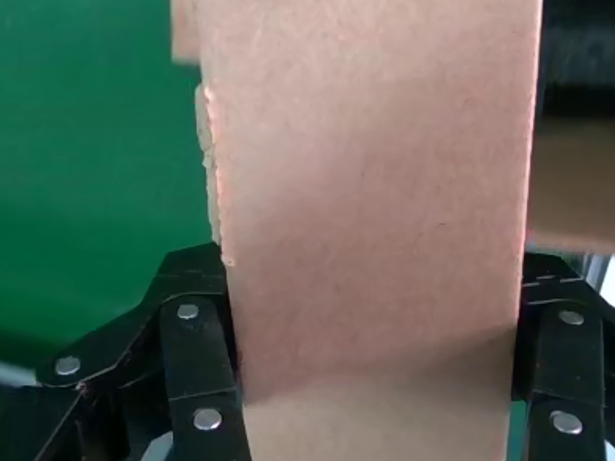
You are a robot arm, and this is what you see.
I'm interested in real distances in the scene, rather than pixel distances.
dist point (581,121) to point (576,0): 9cm
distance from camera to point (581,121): 53cm
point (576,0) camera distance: 51cm
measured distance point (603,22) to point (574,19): 2cm
